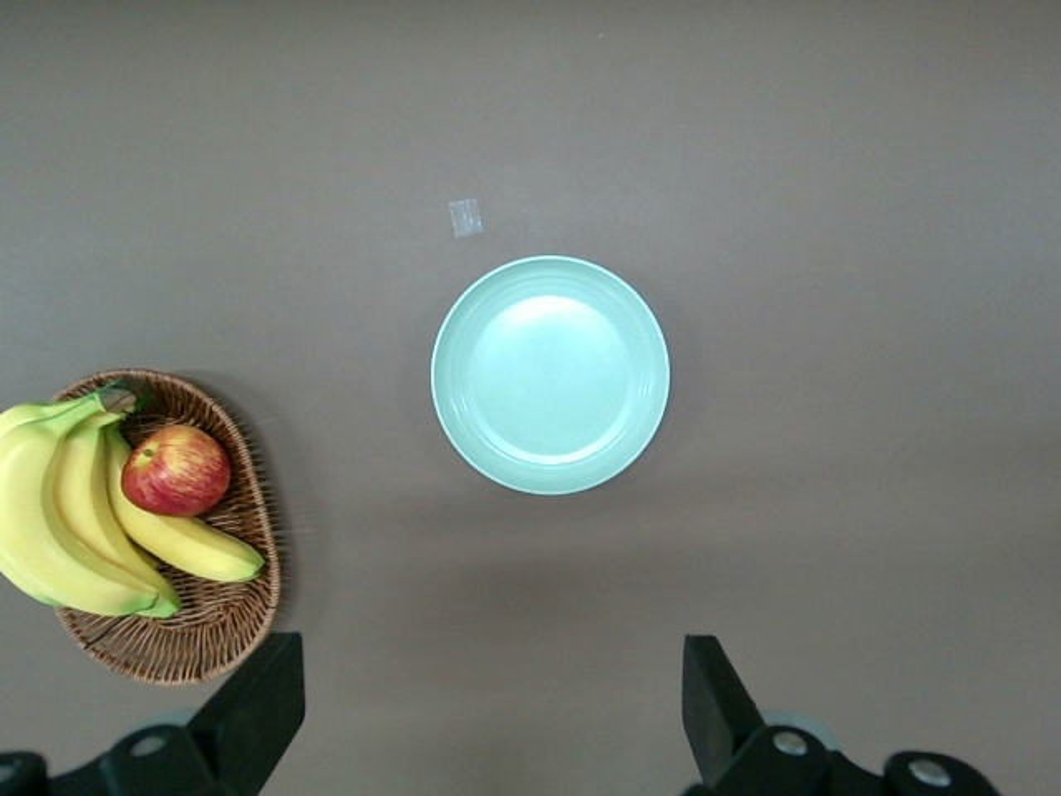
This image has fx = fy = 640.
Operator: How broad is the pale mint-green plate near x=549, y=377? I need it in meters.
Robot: 0.20m.
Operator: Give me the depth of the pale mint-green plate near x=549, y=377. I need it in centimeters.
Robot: 55cm.
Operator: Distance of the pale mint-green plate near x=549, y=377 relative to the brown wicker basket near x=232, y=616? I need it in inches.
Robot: 14in.
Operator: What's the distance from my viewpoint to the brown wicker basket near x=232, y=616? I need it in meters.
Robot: 0.57m.
